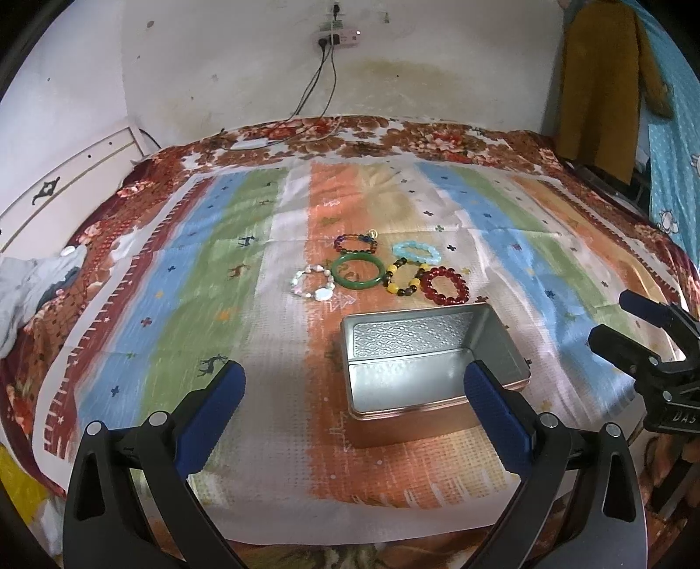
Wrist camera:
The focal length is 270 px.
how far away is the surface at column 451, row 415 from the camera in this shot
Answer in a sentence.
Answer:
From the lens, the surface at column 451, row 415 is about 17.1 centimetres away.
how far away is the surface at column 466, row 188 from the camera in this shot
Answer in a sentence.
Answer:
From the lens, the surface at column 466, row 188 is about 61.8 centimetres away.
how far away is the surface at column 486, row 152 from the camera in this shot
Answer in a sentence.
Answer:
From the lens, the surface at column 486, row 152 is about 88.0 centimetres away.
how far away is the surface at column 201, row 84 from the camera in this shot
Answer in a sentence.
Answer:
From the lens, the surface at column 201, row 84 is about 73.0 centimetres away.
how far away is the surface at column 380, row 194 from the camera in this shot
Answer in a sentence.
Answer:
From the lens, the surface at column 380, row 194 is about 56.0 centimetres away.
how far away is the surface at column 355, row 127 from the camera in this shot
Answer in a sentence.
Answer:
From the lens, the surface at column 355, row 127 is about 91.2 centimetres away.
